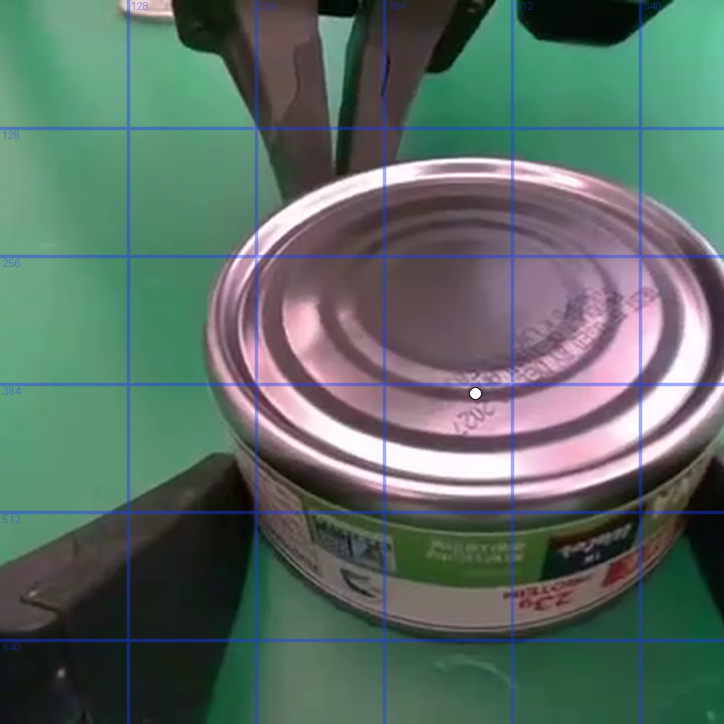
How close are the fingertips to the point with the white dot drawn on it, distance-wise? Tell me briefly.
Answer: Something like 3.3 cm.
